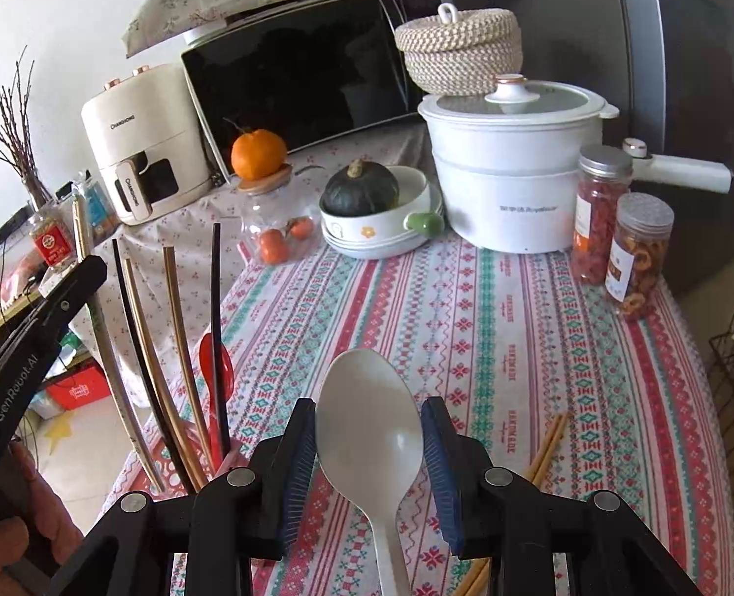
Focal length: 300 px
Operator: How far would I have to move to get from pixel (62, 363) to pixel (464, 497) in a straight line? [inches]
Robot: 36.3 in
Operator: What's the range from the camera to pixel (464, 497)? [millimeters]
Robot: 72 mm
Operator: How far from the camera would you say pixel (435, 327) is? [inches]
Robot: 14.9 in
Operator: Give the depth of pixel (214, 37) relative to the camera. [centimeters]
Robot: 43.2 cm
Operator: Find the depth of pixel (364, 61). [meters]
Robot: 0.536 m
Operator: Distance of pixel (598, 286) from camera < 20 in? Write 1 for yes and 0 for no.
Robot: 1
